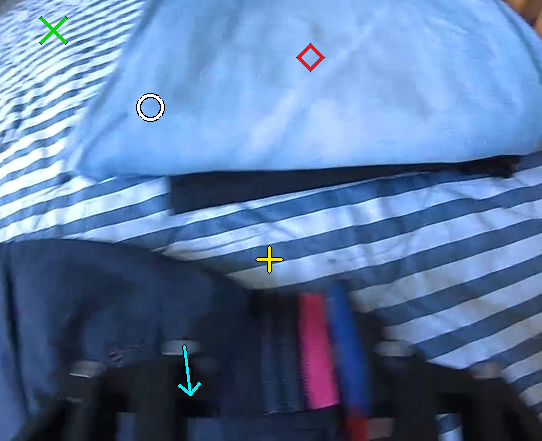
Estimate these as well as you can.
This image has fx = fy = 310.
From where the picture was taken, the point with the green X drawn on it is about 28.5 cm away.
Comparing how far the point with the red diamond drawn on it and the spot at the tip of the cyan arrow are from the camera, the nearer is the spot at the tip of the cyan arrow.
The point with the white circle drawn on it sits 13.7 cm from the camera.
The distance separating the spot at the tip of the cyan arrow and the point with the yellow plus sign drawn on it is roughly 9.4 cm.
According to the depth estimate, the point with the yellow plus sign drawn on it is 15.4 cm from the camera.
